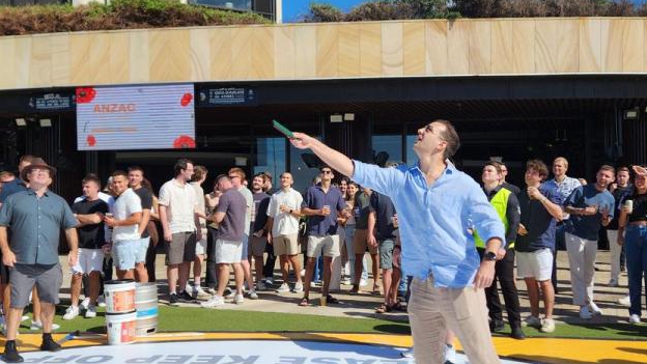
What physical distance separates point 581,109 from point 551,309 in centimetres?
1120

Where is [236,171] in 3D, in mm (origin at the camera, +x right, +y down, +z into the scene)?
(-1199, -149, 8896)

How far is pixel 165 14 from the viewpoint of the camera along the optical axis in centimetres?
1677

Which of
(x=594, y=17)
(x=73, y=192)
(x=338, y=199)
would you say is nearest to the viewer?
(x=338, y=199)

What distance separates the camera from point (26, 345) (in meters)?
6.63

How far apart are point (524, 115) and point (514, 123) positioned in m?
0.62

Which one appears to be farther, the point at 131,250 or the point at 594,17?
the point at 594,17

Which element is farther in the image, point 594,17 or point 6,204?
point 594,17

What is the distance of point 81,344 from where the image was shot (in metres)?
6.64

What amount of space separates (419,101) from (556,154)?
6.14 meters

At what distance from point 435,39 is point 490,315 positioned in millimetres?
8479

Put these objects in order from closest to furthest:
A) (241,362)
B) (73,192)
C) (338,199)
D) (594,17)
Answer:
(241,362)
(338,199)
(594,17)
(73,192)

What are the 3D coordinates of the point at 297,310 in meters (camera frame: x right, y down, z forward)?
(-0.34, 1.65, 8.38)

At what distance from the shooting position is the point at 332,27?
14.2 meters

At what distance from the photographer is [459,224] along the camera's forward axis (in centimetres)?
361

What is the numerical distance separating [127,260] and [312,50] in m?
7.90

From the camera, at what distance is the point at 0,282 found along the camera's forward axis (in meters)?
7.65

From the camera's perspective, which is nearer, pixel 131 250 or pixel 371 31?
pixel 131 250

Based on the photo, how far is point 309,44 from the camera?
47.2 feet

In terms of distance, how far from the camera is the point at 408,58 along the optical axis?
1414 cm

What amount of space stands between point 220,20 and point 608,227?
1130 centimetres

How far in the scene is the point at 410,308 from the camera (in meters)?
3.70

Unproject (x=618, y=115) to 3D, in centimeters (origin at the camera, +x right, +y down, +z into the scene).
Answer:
(750, -169, 1612)
